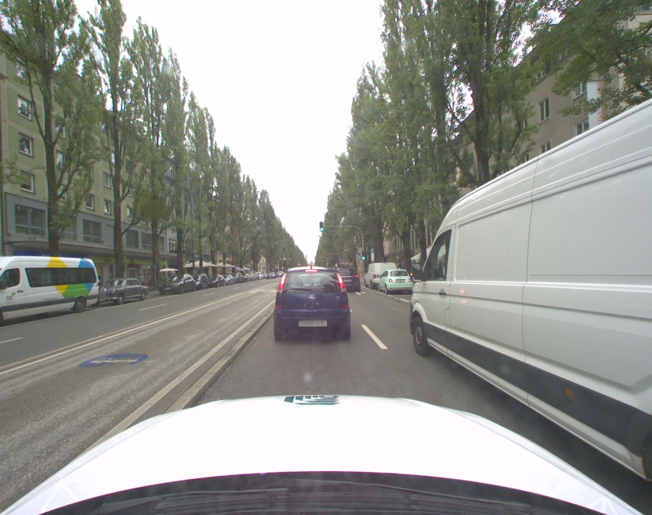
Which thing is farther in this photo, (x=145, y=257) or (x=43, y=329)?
(x=145, y=257)

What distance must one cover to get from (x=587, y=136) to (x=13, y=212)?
32876mm

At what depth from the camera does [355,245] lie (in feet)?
213

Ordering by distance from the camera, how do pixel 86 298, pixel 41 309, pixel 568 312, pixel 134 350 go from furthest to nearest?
pixel 86 298 > pixel 41 309 > pixel 134 350 > pixel 568 312

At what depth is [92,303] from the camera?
15.7 m

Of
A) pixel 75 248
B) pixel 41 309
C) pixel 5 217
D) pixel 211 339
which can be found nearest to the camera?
pixel 211 339

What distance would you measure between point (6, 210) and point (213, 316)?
23.9 m

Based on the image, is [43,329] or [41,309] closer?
[43,329]

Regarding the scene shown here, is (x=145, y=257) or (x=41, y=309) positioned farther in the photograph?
(x=145, y=257)

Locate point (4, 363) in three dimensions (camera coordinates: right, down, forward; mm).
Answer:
(-5893, 1917, 5723)

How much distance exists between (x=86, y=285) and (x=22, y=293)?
3.58m

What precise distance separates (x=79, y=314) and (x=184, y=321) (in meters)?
8.60

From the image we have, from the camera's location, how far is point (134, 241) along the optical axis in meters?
40.7

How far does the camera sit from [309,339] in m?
6.77

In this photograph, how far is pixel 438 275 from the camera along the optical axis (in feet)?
17.9

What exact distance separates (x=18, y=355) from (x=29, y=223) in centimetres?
2567

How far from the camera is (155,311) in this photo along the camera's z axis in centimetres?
1410

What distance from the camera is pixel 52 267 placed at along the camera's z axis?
1346 cm

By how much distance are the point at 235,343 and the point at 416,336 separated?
3498mm

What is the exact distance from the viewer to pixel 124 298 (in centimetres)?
1884

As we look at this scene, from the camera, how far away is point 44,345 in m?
7.25

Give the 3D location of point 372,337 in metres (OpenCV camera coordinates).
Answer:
(1.02, 1.75, 7.35)

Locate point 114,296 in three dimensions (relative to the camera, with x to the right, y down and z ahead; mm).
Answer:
(-11853, 2160, 17989)
